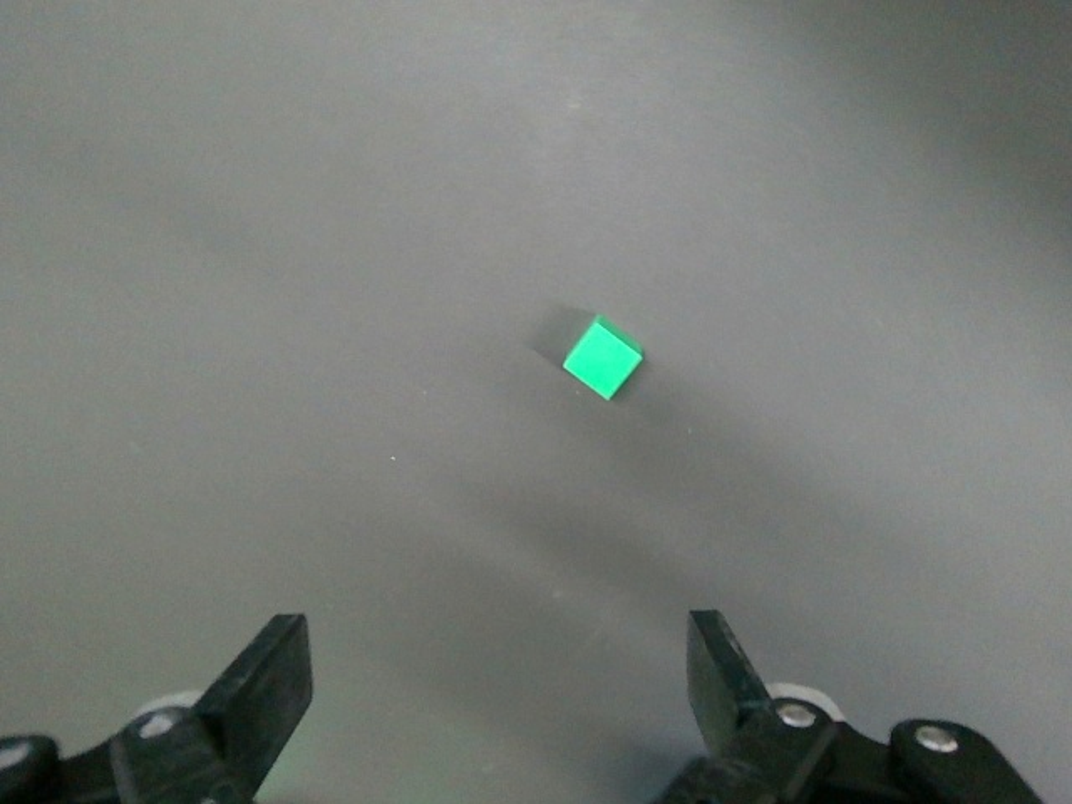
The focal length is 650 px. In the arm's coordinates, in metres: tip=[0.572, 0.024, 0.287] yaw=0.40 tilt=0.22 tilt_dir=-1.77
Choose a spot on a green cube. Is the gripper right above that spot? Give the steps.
Green cube: at (605, 355)
Where the gripper would land: (578, 388)
Error right in the image ≈ 0.019 m
Error up in the image ≈ 0.027 m
Image right, in the arm's axes = (cos(yaw), sin(yaw)) = (cos(0.40), sin(0.40)) = (0.921, 0.389)
Image up, in the arm's axes = (-sin(yaw), cos(yaw)) = (-0.389, 0.921)
Move = error right × image right + error up × image up = 0.019 × (0.921, 0.389) + 0.027 × (-0.389, 0.921) = (0.007, 0.032) m
Goal = tip + move = (0.572, 0.024) + (0.007, 0.032) = (0.579, 0.056) m
Length of the move = √(0.007² + 0.032²) = 0.033 m
Lined up (within 0.02 m)? 0.033 ≥ 0.02, so no
